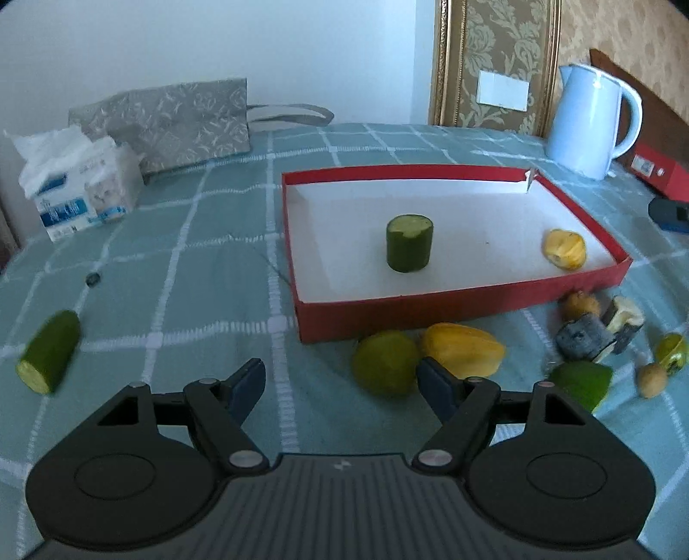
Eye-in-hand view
[request] For the red box at [457, 305] and the grey bag at [172, 125], which is farther from the camera?
[reply] The grey bag.
[request] For the pale blue kettle at [590, 123] and the green round fruit at [386, 363], which is farther from the camera?
[reply] The pale blue kettle.
[request] For the tissue pack at [78, 190] and the dark chunk at [581, 340], which is farther from the camera?
[reply] The tissue pack.
[request] For the yellow fruit at [463, 349] and point [136, 151], which is farther from the camera?
[reply] Point [136, 151].
[request] For point [493, 318] and point [339, 533], which is farther from the camera?
[reply] Point [493, 318].
[request] For point [303, 220] and point [173, 371], which is farther from the camera?
[reply] Point [303, 220].
[request] Point [356, 89] nearer to the lens than point [102, 476]? (yes/no)
[reply] No.
